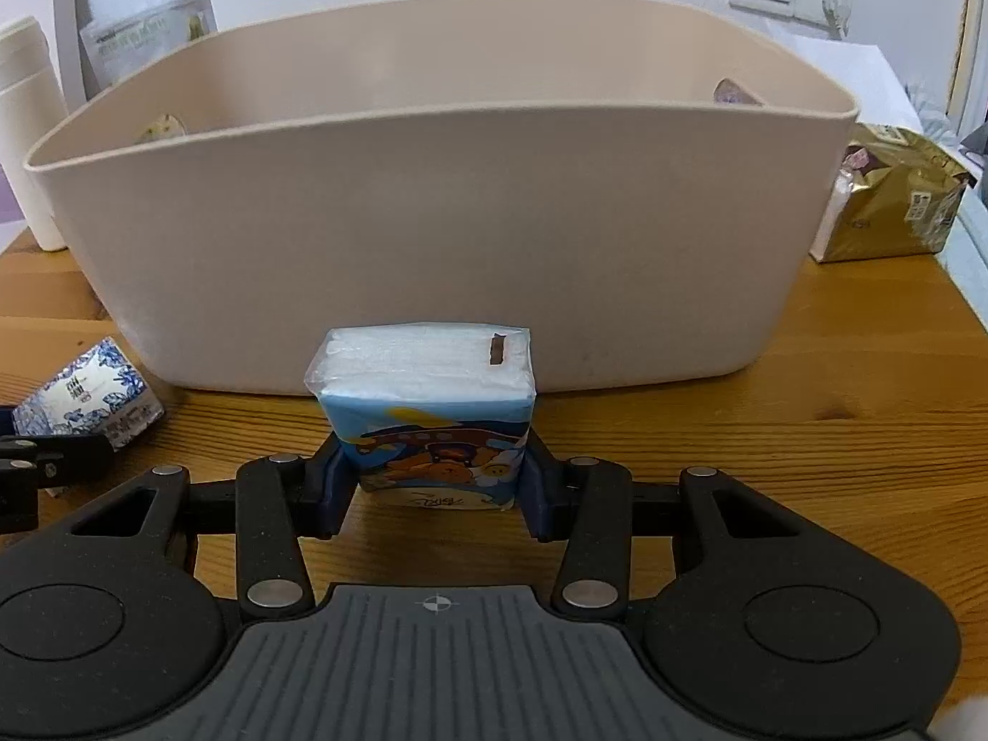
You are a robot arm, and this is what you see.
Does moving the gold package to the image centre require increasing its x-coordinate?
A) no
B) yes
A
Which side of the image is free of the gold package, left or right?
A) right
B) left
B
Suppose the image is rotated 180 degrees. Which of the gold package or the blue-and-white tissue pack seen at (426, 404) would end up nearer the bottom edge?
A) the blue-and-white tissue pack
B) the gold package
B
